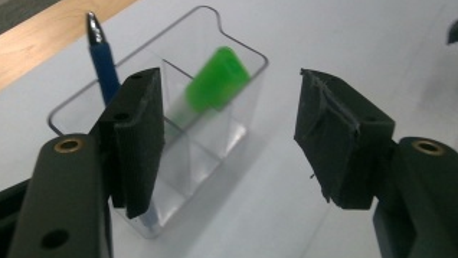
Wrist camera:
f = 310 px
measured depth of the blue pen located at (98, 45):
16 cm
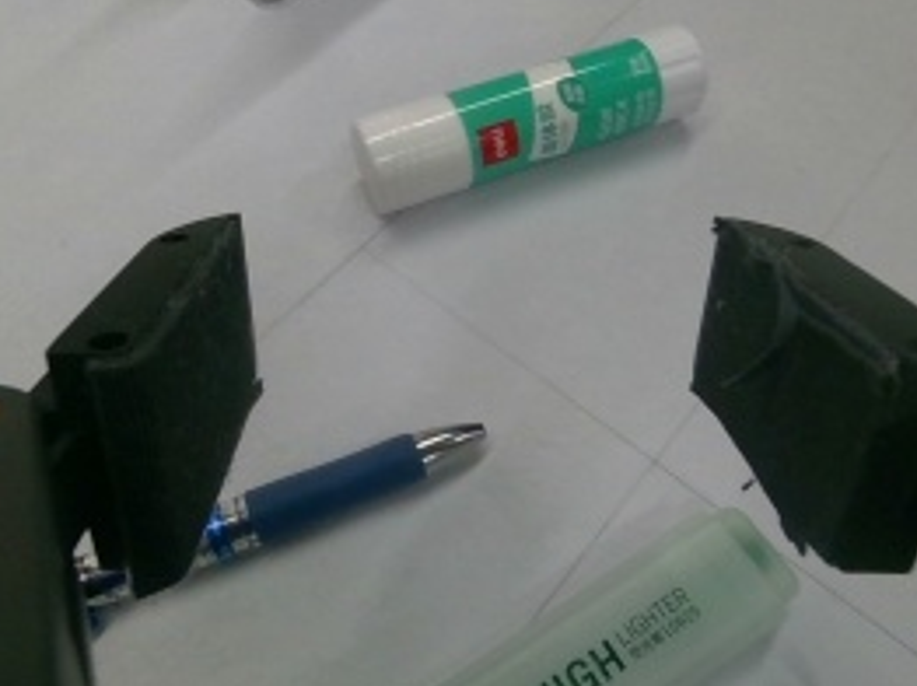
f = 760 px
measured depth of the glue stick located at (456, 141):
19 cm
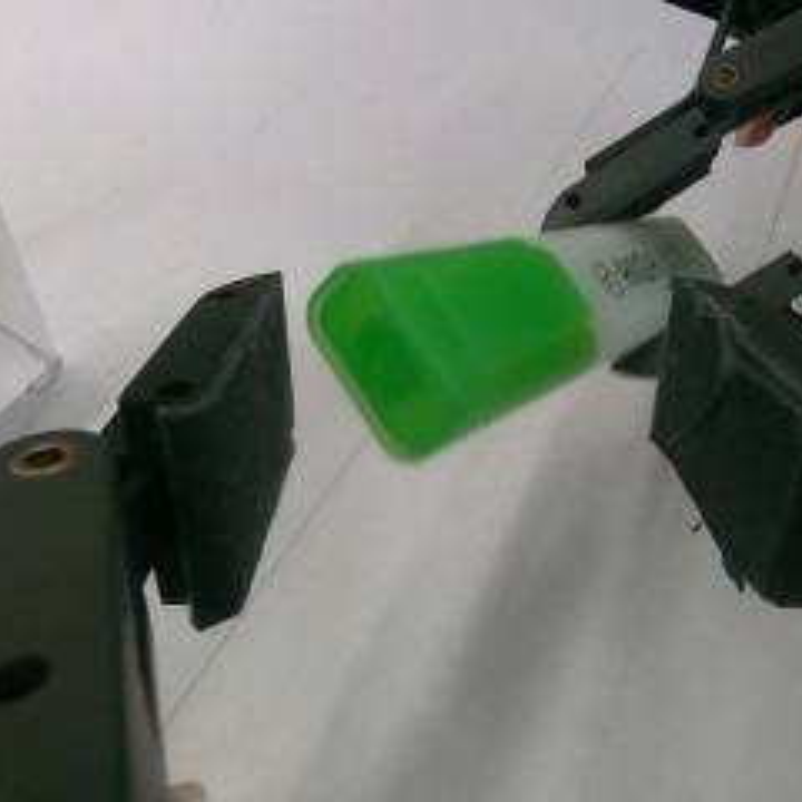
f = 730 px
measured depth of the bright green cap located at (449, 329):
10 cm
